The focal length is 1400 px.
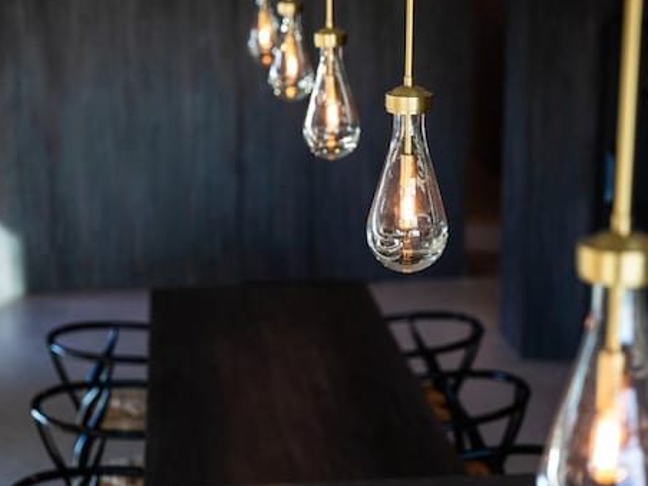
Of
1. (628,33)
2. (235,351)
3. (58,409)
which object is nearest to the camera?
(628,33)

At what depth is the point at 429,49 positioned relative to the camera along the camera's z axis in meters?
8.48

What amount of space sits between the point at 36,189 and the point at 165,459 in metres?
4.84

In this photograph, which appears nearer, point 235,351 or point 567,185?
point 235,351

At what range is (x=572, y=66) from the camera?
6.92m

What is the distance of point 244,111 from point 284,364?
4005 millimetres

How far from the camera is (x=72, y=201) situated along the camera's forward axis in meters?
8.40

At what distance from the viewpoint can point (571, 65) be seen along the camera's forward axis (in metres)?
6.92

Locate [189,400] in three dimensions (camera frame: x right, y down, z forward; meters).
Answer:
(-0.41, 0.48, 4.26)

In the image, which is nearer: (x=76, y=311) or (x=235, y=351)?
(x=235, y=351)

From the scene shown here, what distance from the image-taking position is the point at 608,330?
120 centimetres

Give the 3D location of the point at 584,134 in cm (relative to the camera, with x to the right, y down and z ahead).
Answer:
(131, -55, 701)

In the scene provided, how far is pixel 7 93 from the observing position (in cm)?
822

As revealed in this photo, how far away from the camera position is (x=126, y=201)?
845cm

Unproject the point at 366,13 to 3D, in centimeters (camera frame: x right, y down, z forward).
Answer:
(25, -137, 840)

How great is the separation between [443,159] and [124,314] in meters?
2.15

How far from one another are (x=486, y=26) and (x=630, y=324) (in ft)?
39.2

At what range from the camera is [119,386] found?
5030 millimetres

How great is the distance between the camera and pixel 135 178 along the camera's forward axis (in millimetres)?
8433

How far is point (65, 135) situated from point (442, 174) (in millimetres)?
2270

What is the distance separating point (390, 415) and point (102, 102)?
15.3 feet

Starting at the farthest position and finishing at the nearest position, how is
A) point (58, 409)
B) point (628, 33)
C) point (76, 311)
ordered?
point (76, 311), point (58, 409), point (628, 33)

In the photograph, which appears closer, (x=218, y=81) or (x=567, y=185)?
(x=567, y=185)
